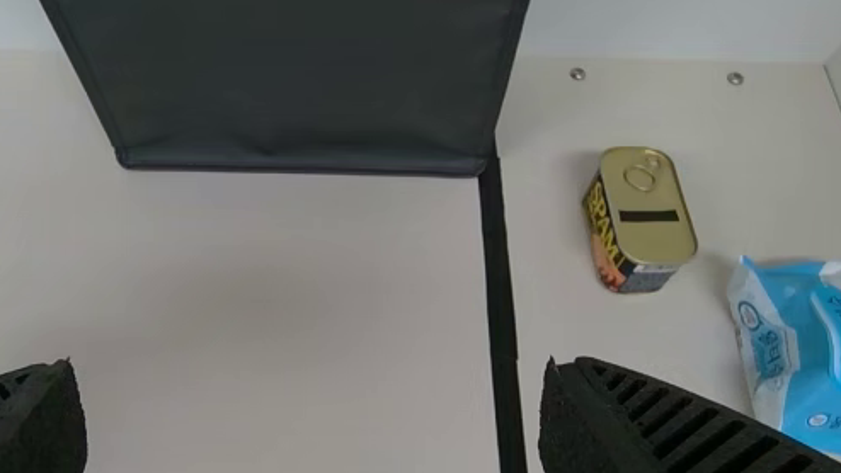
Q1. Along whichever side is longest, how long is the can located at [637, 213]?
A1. 10.8 cm.

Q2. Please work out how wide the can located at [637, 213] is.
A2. 6.7 cm.

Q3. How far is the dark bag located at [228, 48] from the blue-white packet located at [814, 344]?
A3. 42.0 cm.

